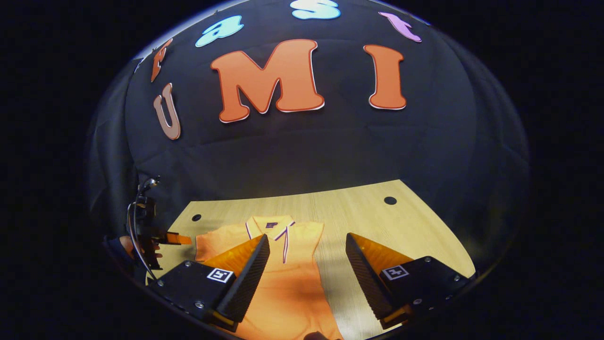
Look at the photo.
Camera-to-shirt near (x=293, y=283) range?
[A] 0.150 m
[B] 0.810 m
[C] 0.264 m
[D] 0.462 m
C
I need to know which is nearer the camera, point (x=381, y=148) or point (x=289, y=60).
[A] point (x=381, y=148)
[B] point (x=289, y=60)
B
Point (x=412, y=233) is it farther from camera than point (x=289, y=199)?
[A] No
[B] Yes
A
